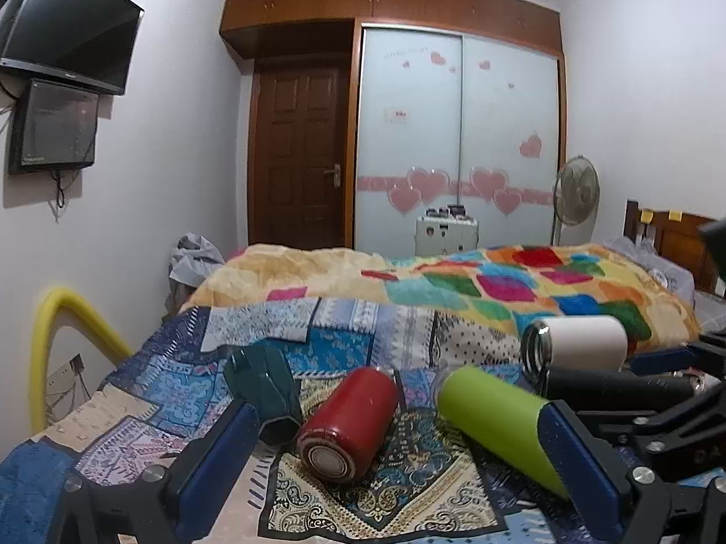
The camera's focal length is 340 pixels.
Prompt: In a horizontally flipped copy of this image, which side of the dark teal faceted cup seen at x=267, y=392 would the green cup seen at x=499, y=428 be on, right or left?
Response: left

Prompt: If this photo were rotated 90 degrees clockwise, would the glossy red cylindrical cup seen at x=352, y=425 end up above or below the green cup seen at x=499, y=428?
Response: above

